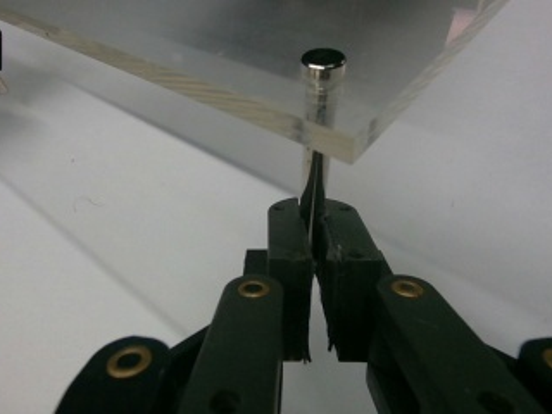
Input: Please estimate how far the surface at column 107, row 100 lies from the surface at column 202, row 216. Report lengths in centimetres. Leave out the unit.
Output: 11.0
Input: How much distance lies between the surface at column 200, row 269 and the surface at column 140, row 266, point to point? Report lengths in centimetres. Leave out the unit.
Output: 2.6
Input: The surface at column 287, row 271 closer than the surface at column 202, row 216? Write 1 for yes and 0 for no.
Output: 1
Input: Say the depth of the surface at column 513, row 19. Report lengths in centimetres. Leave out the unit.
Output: 18.7
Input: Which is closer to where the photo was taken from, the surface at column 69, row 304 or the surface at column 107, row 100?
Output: surface at column 69, row 304
